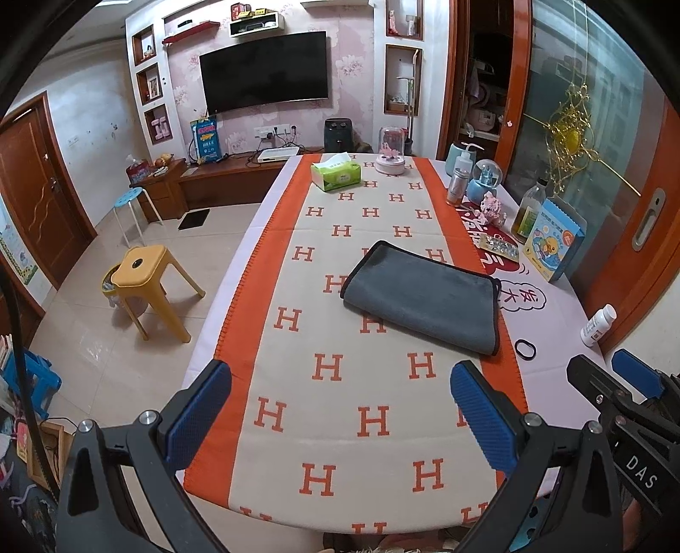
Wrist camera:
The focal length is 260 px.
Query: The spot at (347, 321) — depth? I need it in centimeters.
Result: 45.2 centimeters
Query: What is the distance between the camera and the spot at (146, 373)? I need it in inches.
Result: 44.2 inches
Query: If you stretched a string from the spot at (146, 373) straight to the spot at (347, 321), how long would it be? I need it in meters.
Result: 1.355 meters
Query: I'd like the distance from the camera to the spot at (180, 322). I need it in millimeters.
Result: 1220 millimeters
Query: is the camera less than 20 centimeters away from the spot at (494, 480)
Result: no
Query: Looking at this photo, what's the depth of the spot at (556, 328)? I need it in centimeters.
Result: 41.8 centimeters
